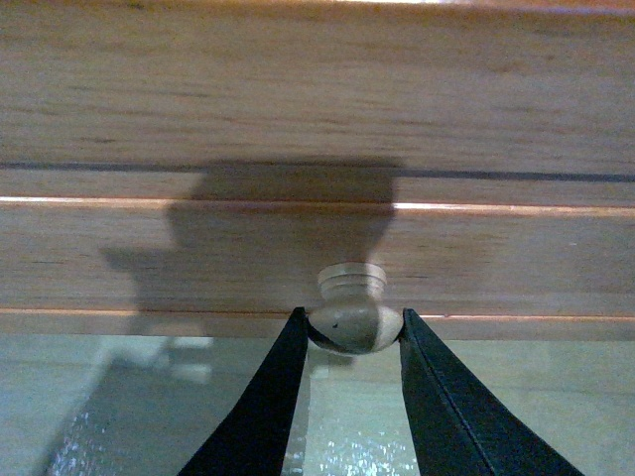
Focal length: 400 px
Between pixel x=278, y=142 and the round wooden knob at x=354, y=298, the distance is 0.04 metres.
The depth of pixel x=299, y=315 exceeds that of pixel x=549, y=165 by 0.02 metres.
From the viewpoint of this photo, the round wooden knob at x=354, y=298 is 0.09 metres away.
